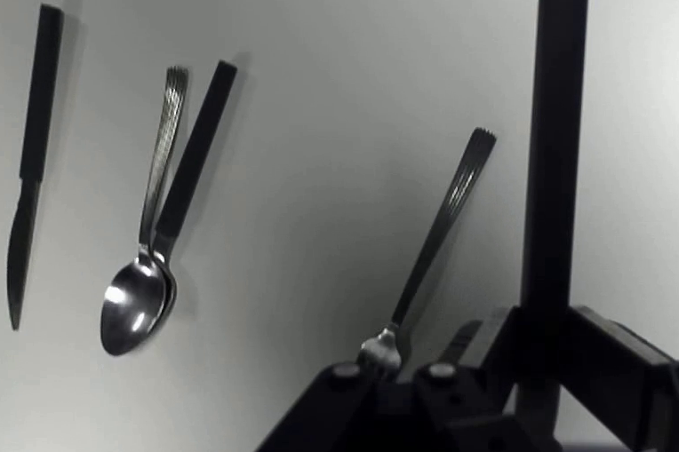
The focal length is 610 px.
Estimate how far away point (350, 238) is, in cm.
35.9
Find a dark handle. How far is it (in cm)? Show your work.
Position in the image: (50, 33)
Endpoints: (30, 181), (53, 6)
Size in the image = √((53 − 30)² + (181 − 6)²) = 177 px
Physical size ≈ 11.2 cm
Depth = focal length × physical size / size in the image = 610 × 11.2 / 177 = 38.6 cm
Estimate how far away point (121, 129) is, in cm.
38.7
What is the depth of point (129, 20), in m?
0.38
